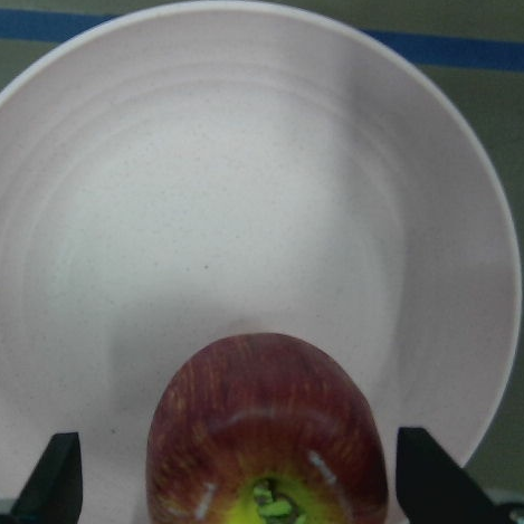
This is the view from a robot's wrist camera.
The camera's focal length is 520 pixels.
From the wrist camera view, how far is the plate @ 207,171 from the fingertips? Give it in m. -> Approximately 0.092 metres.
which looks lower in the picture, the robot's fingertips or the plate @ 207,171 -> The robot's fingertips.
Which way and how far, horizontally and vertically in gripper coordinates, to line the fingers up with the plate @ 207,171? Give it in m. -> Left by 0.008 metres; up by 0.085 metres.
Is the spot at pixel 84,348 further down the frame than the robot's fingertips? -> No.
